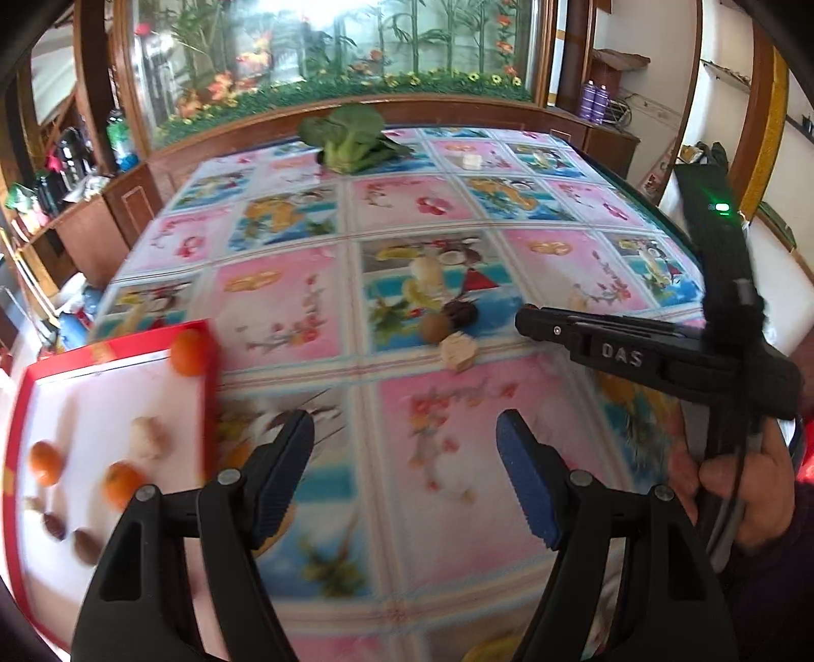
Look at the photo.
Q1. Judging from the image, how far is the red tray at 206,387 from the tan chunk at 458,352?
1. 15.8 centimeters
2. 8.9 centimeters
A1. 1

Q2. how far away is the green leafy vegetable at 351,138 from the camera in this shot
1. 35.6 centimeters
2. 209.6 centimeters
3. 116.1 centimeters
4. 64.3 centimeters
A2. 1

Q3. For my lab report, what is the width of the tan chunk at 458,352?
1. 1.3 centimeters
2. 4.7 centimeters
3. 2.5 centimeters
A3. 3

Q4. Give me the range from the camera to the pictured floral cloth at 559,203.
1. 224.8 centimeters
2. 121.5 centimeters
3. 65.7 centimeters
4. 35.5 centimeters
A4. 4

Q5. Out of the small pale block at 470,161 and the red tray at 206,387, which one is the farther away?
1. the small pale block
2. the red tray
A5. 1

